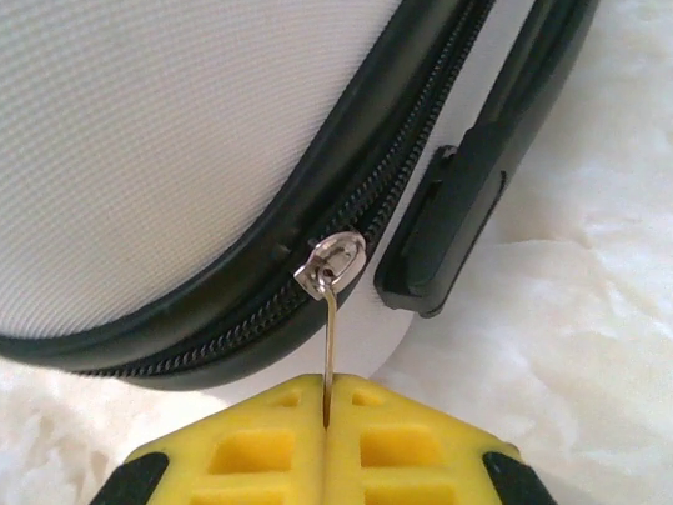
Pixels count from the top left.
Would tapping the luggage located at column 189, row 113 from the left move it closer to the middle of the image?
Yes
If the image is revealed gradually from the bottom up, which of the luggage located at column 189, row 113 or the metal zipper slider located at column 336, row 260 appears last?
The luggage
If the luggage located at column 189, row 113 is towed to the left on screen, is it being pulled toward the metal zipper slider located at column 336, row 260?
No
